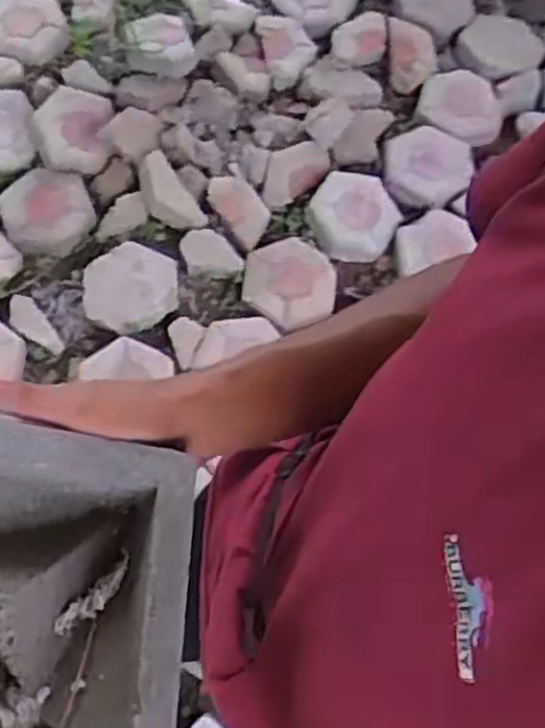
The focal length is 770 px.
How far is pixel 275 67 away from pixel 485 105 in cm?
56.7

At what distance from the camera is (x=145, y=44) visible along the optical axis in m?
1.919

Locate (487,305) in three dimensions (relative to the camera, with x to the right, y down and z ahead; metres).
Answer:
(0.081, -0.022, 0.297)

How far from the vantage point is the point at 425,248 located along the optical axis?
6.090 ft

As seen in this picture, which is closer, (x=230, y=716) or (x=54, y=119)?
(x=230, y=716)

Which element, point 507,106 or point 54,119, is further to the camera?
point 507,106

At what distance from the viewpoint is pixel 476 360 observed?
0.949 ft

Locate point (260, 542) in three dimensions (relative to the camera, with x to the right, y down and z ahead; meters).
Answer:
(-0.009, 0.129, 0.554)

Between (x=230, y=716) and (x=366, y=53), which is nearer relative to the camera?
(x=230, y=716)

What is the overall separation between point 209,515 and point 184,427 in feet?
0.742

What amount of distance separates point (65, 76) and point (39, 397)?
167.2 centimetres

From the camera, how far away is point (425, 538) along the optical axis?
29.3cm

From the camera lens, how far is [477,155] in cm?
200.4

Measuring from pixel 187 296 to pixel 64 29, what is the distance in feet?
2.571

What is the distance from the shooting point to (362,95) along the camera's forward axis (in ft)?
6.683

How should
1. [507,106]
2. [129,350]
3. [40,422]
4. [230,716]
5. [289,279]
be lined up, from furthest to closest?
1. [507,106]
2. [289,279]
3. [129,350]
4. [230,716]
5. [40,422]

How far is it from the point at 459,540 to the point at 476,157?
1.881 meters

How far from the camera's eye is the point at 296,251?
1.817 meters

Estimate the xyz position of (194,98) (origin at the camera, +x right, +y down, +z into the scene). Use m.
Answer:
(-0.198, -0.669, 1.934)

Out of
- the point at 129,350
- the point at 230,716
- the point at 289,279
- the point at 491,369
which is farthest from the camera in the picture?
the point at 289,279

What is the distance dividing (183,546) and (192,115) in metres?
1.658

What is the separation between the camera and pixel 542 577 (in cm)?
24.0

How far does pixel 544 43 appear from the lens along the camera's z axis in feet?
7.296
